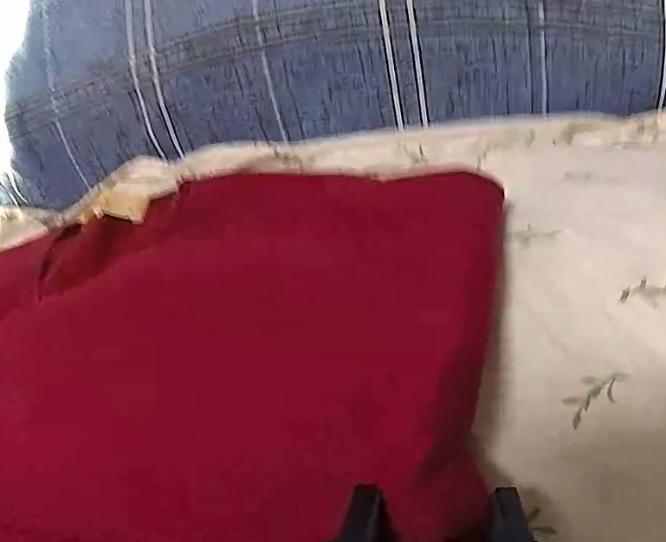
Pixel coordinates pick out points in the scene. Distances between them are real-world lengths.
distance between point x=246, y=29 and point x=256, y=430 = 245 mm.
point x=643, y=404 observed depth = 131 mm.
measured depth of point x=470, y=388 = 141 mm.
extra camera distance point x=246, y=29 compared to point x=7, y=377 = 110 mm.
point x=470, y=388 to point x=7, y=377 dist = 175 mm.
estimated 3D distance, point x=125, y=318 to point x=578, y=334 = 156 mm.
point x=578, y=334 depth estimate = 156 mm.
